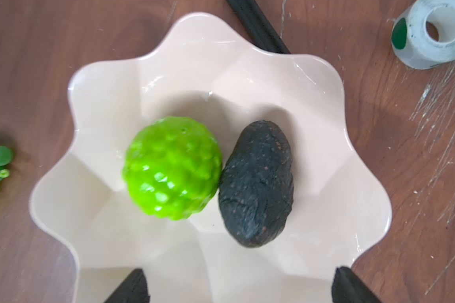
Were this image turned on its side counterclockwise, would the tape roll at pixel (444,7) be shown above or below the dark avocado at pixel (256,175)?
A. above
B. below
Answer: A. above
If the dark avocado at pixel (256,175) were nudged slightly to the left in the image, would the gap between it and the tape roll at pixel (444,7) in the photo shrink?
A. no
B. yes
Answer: A. no
